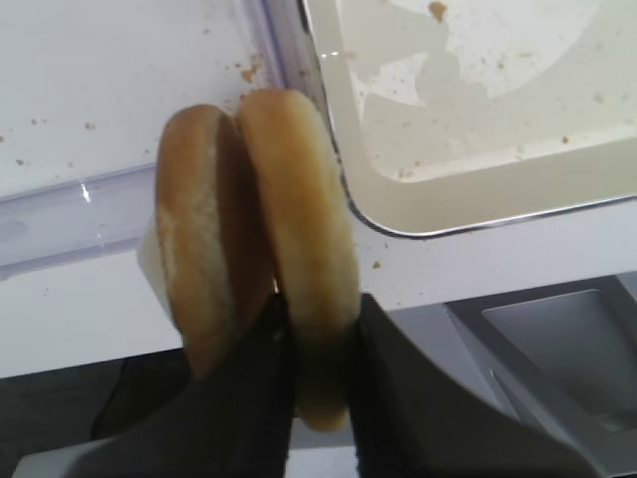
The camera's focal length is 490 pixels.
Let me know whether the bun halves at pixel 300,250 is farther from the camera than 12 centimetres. no
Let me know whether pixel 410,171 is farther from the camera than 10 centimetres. yes
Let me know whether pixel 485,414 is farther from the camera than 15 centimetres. no
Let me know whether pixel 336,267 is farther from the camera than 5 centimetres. yes
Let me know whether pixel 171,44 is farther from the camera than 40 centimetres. no
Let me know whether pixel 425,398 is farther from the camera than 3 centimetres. yes
